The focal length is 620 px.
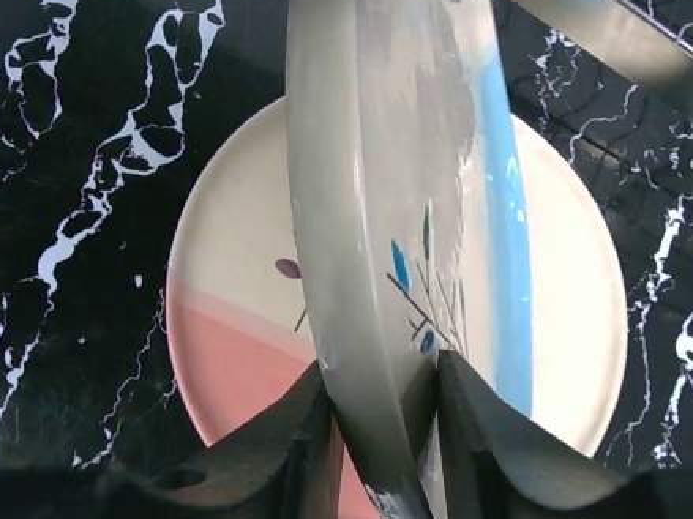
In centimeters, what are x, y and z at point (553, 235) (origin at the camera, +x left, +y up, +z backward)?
(-10.0, 1.1, -29.3)

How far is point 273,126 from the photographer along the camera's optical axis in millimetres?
264

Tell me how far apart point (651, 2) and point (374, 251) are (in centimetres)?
34.5

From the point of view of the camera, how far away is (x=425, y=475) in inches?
4.71

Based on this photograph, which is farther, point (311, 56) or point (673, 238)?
point (673, 238)

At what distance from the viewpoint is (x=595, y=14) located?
0.25 meters

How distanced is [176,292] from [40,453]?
7.4 centimetres

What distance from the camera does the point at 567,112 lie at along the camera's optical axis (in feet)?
1.06

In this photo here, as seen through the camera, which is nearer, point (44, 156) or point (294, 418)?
point (294, 418)

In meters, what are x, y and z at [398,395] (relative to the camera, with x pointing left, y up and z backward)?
(-0.009, -0.024, -0.109)

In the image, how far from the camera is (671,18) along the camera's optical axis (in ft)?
1.18

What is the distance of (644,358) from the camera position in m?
0.30

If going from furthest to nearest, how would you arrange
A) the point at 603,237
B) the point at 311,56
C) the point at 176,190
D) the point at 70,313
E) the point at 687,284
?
the point at 687,284 > the point at 603,237 > the point at 176,190 > the point at 70,313 > the point at 311,56

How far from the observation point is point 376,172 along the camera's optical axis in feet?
0.35

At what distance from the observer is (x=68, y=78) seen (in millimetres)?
259

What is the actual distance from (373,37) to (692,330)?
0.935 feet

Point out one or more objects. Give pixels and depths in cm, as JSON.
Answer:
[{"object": "blue-banded plate", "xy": [362, 169], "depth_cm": 10.0}]

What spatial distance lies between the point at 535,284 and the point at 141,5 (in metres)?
0.21
